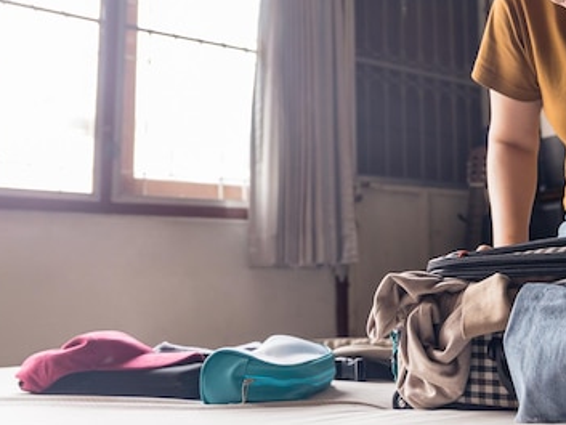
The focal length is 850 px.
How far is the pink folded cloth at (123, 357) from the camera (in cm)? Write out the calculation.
Edges: (19, 387), (206, 350)
Actual size: about 31.6 cm
Size in pixels = sqrt((206 - 19)^2 + (387 - 350)^2) = 191 px
Distance from the camera = focal length * actual size / size in pixels = 850 * 31.6 / 191 = 140.6 cm
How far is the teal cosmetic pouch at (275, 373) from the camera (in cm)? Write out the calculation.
Edges: (200, 373), (335, 366)
Actual size: about 19.8 cm
Size in pixels = sqrt((335 - 200)^2 + (373 - 366)^2) = 135 px
Distance from the camera = focal length * actual size / size in pixels = 850 * 19.8 / 135 = 124.7 cm
